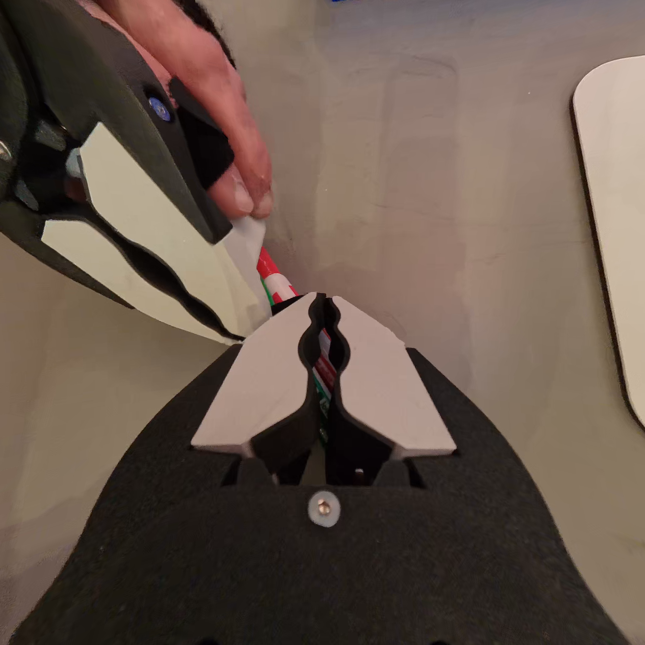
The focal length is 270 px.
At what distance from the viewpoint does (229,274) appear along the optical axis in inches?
3.90

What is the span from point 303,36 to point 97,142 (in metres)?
0.239

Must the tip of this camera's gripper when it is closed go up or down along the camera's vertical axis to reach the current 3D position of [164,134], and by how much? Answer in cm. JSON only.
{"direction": "up", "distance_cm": 4.0}

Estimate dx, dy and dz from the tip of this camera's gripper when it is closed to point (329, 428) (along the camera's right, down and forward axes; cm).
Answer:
(0.3, 6.9, 0.5)

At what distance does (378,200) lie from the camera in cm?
17.8

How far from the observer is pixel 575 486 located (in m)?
0.126

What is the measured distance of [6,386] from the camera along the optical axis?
0.640 feet

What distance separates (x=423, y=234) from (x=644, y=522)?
170 millimetres

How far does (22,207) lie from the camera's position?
0.096 meters

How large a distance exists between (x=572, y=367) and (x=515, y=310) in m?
0.038

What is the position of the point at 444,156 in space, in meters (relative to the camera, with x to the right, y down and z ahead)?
(0.080, -0.108, 0.176)

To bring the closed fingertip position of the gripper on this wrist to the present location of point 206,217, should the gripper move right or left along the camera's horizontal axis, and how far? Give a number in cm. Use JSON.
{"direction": "left", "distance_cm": 3.8}

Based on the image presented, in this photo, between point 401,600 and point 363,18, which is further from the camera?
point 363,18

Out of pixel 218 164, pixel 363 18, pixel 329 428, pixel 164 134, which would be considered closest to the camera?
pixel 164 134

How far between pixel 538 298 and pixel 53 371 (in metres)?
0.314

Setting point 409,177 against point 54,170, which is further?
point 409,177

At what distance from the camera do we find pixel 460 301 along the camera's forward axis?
0.154 m

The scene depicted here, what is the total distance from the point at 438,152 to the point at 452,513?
20.2 cm

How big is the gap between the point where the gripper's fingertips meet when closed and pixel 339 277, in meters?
0.034

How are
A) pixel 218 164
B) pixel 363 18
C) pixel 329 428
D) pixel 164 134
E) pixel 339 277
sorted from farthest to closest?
pixel 363 18 → pixel 339 277 → pixel 329 428 → pixel 218 164 → pixel 164 134

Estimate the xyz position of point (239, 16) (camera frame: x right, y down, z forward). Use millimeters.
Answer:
(-74, -272, 241)

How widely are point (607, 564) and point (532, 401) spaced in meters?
0.071

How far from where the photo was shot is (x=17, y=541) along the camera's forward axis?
0.549 feet

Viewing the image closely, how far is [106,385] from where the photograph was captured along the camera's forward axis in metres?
0.182

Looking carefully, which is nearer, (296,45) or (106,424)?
(106,424)

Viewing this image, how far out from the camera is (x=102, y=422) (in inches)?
6.93

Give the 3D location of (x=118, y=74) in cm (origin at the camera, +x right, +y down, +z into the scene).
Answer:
(-5.0, -6.1, 6.6)
